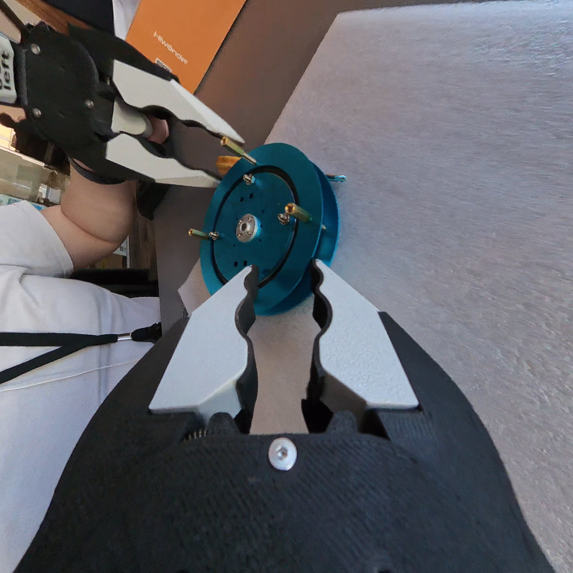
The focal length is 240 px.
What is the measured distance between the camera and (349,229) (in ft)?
0.487

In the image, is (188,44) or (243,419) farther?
(188,44)

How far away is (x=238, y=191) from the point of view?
0.598ft

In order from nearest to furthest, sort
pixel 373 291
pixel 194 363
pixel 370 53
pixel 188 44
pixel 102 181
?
pixel 194 363
pixel 373 291
pixel 370 53
pixel 102 181
pixel 188 44

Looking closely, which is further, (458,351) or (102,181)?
(102,181)

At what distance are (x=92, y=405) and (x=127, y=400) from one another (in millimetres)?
232

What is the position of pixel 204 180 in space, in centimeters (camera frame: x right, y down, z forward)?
(-7.2, -9.3, 21.0)

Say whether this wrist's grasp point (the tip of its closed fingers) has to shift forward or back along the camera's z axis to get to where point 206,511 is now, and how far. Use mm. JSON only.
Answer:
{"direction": "back", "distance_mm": 110}

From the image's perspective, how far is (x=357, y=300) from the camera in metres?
0.101

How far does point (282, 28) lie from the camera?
0.234m

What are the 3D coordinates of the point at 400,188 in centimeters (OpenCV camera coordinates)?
(6.3, -5.4, 13.2)

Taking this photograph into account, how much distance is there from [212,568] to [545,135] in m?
0.169

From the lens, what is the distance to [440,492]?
0.045 m

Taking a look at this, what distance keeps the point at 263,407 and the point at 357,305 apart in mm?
115

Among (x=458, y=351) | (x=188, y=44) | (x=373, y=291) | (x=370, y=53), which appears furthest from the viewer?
(x=188, y=44)

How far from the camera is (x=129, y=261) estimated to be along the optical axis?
2.004 meters

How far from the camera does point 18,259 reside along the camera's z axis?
0.295 m

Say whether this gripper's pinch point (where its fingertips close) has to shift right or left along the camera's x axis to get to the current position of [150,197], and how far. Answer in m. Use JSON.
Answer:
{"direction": "left", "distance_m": 0.200}

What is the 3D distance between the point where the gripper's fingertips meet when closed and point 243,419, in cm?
11.5

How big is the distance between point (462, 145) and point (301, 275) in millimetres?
101

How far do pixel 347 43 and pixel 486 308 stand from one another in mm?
203

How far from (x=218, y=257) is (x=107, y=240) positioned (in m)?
0.311

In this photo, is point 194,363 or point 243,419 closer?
point 194,363

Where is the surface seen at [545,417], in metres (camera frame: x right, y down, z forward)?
(0.093, 0.047, 0.087)

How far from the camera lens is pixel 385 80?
14.9 centimetres

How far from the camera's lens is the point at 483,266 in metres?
0.104

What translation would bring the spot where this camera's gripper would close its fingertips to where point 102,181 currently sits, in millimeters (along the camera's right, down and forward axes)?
(-207, -106, 119)
